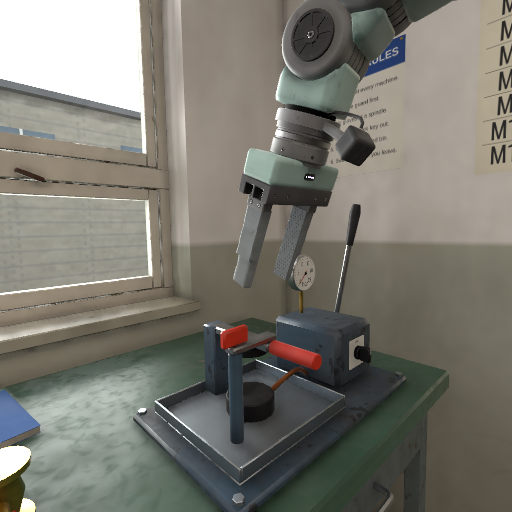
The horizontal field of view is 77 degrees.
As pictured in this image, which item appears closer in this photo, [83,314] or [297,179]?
[297,179]

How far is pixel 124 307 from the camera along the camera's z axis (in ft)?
3.439

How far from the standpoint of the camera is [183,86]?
3.496 ft

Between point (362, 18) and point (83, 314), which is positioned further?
point (83, 314)

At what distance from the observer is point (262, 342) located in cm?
51.9

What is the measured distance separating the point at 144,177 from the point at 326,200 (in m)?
0.884

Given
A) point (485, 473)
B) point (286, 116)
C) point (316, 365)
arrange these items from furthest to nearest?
point (485, 473)
point (316, 365)
point (286, 116)

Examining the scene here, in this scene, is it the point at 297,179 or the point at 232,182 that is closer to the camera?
the point at 297,179

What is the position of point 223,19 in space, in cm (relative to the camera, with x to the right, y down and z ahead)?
(-11.8, -85.8, 116.2)

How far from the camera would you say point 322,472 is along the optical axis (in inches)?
18.11

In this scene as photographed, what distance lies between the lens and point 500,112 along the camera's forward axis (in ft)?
2.832

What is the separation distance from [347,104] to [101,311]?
945mm

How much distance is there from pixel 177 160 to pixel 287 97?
0.881 metres

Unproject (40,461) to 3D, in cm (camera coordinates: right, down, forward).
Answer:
(-33.2, 31.7, 49.3)

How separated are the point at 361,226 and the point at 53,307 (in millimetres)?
1045

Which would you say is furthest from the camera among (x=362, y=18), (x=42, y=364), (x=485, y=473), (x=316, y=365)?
(x=485, y=473)

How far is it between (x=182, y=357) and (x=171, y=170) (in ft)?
2.166

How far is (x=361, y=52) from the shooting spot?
0.309 meters

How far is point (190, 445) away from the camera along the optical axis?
501 millimetres

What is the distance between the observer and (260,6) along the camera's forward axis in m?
1.282

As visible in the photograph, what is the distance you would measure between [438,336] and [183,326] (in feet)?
2.741

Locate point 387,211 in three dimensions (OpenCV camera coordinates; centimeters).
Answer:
(45.4, -15.4, 110.6)

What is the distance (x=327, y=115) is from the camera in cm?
31.9
